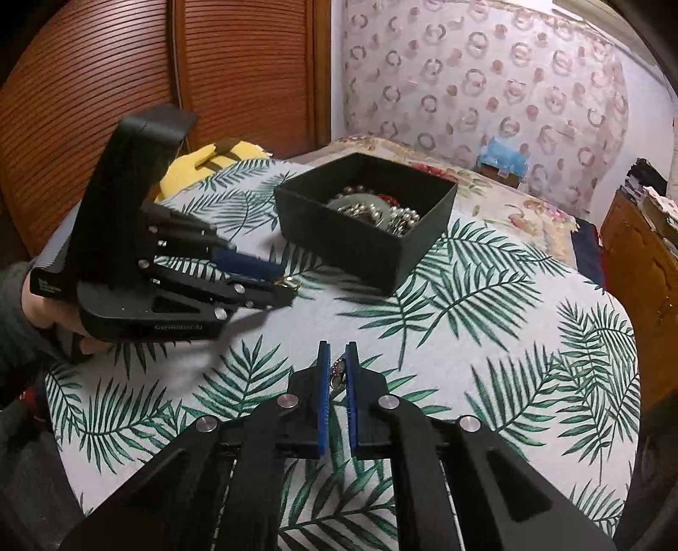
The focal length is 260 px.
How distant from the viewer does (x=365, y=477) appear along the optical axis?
113mm

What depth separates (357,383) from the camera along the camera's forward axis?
0.295ft

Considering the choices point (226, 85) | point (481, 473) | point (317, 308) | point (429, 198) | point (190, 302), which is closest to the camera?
point (481, 473)

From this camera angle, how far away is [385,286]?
198mm

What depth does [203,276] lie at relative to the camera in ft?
0.726

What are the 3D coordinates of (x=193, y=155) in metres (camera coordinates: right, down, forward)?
(-0.401, -0.362, 0.580)

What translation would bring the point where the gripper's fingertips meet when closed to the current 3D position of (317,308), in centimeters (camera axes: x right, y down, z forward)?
(-1.6, -2.0, 6.6)

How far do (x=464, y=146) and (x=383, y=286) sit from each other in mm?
1992

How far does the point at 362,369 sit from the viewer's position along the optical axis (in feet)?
0.322

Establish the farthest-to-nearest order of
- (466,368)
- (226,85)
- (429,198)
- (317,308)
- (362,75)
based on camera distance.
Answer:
(362,75)
(226,85)
(429,198)
(317,308)
(466,368)

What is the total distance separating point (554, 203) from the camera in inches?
54.26

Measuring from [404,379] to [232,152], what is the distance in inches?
29.74

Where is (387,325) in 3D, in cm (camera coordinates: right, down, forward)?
(3.6, 2.8, 18.4)

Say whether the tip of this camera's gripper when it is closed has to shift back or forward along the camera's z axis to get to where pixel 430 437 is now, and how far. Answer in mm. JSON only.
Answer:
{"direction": "back", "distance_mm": 67}

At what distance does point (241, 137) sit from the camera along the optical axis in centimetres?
89.8

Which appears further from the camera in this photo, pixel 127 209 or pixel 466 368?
pixel 466 368

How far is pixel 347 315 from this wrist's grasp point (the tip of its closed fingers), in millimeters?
63

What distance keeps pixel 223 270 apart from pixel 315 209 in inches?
3.27

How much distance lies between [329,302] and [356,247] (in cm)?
4.6

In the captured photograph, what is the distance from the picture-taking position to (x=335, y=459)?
0.121 metres

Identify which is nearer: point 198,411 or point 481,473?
point 481,473

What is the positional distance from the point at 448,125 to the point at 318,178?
6.286 ft

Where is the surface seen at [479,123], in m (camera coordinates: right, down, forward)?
(1.040, -1.184, 1.430)

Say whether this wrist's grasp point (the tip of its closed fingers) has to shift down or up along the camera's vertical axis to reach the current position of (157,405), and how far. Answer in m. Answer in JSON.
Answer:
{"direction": "down", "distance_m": 0.046}

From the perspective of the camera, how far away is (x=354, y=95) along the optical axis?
1783 mm

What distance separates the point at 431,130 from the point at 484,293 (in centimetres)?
199.0
